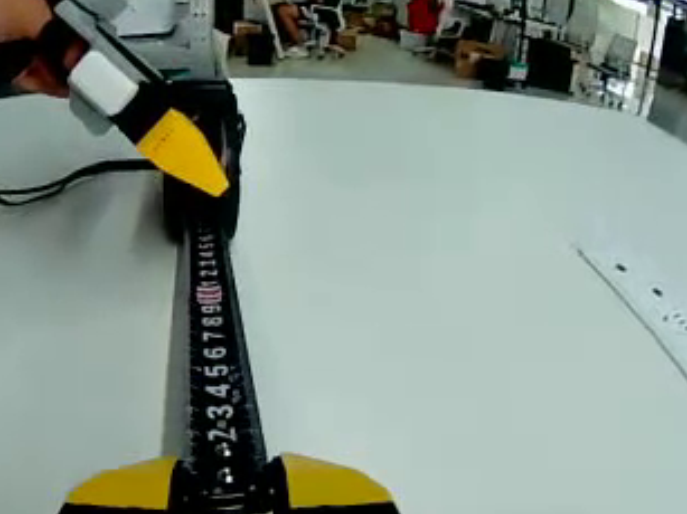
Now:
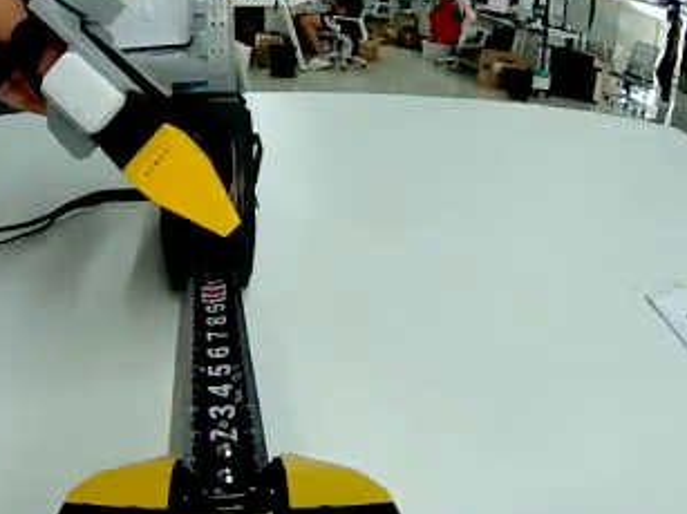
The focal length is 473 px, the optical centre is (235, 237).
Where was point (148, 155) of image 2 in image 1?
[157, 133]
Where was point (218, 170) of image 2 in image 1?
[211, 145]
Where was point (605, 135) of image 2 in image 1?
[563, 120]
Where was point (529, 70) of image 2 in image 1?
[506, 60]
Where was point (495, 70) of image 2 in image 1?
[472, 60]
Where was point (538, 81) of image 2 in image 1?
[514, 71]
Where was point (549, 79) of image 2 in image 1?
[526, 69]
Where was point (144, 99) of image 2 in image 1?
[151, 87]
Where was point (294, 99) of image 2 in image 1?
[277, 86]
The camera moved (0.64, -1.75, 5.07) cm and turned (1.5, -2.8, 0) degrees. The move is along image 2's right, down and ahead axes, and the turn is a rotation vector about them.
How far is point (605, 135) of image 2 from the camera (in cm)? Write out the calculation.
In image 1: (563, 120)
Lens distortion: too large to triangulate
Depth by eye: about 49.1 cm
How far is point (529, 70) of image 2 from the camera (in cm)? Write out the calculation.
In image 1: (506, 60)
Lens distortion: too large to triangulate
Depth by eye: about 363.9 cm
